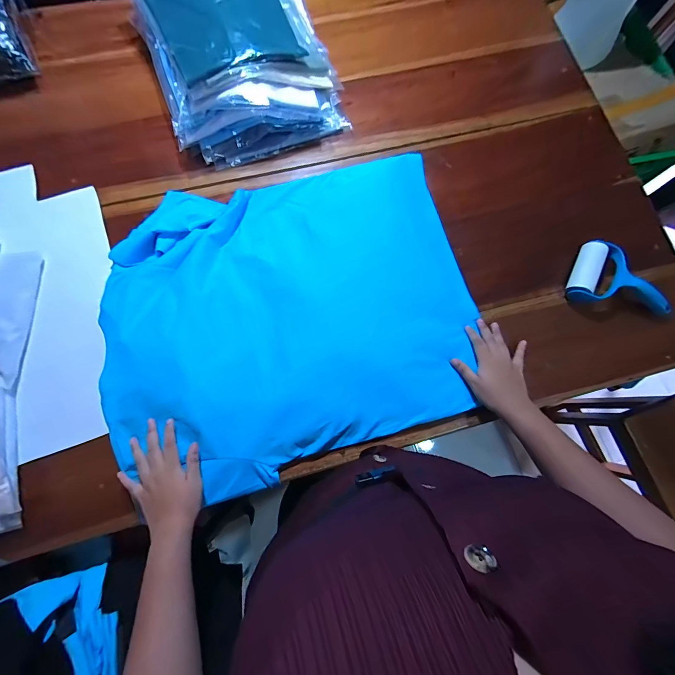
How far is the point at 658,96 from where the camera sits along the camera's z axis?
2.673ft

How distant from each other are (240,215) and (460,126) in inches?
19.97

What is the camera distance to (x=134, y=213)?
23.71 inches

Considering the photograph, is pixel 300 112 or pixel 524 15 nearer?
pixel 300 112

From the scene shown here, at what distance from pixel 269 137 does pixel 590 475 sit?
0.770 meters

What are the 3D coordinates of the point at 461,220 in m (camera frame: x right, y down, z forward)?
(0.343, -0.321, 0.855)

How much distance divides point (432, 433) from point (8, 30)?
1.089 m

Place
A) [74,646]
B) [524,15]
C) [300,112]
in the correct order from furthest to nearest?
[524,15]
[300,112]
[74,646]

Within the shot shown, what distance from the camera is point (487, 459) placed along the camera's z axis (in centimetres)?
111.1

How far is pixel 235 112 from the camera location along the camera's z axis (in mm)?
570

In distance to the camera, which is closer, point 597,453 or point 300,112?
point 300,112

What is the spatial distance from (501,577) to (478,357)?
0.407 m

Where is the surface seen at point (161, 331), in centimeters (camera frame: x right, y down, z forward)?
(-28.8, -0.9, 50.6)

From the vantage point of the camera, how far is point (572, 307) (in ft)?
1.923

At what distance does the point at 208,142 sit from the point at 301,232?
10.36 inches

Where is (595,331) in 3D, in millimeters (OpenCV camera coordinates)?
(508, -11, 611)

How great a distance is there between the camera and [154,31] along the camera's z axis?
575 millimetres

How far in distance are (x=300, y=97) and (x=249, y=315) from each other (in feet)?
1.423

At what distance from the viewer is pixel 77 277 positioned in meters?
0.577

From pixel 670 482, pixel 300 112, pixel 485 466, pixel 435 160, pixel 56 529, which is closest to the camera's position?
pixel 56 529

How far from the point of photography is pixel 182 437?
50.1 centimetres

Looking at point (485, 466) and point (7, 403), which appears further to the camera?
point (485, 466)

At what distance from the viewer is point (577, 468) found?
0.410 meters
